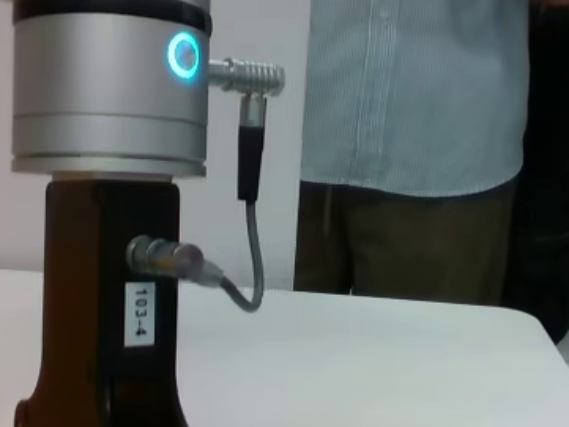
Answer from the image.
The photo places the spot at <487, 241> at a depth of 119 cm.
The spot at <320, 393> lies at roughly 59 cm from the camera.
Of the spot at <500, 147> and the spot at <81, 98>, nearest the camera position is the spot at <81, 98>.
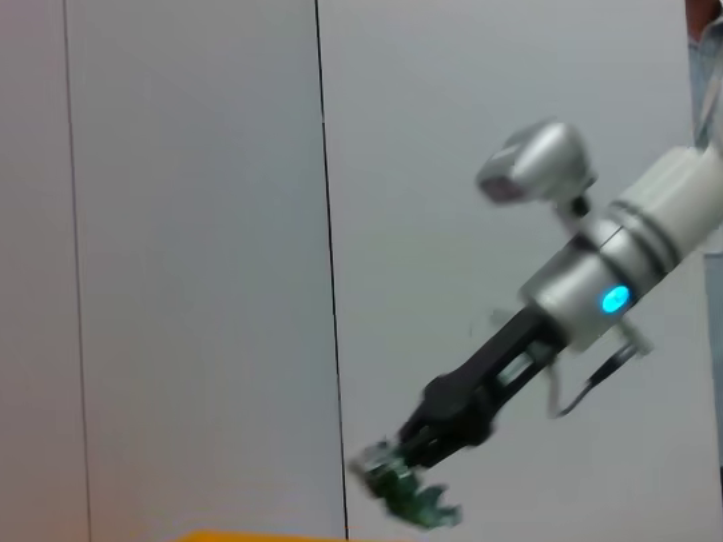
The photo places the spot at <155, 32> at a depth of 68 cm.
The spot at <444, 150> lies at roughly 89 cm from the camera.
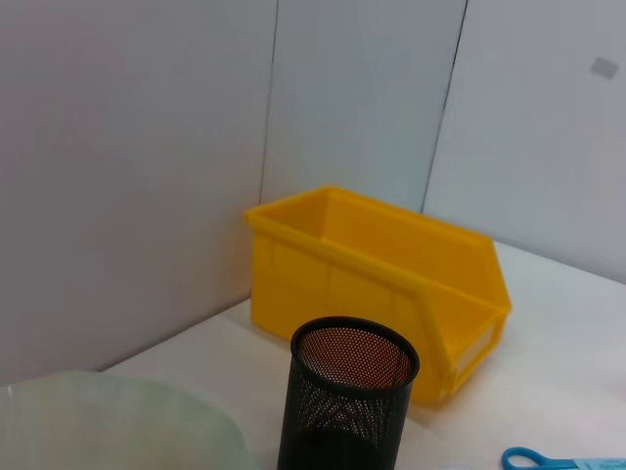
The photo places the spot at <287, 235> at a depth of 51 cm.
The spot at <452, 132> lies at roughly 89 cm from the camera.
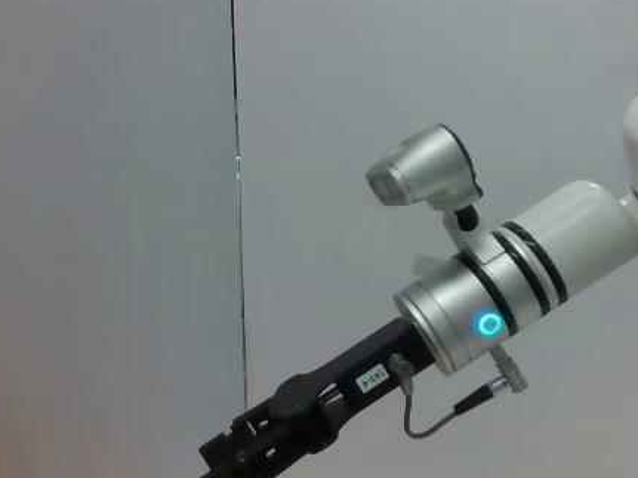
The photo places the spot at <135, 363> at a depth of 73 cm.
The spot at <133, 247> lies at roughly 74 cm from the camera.
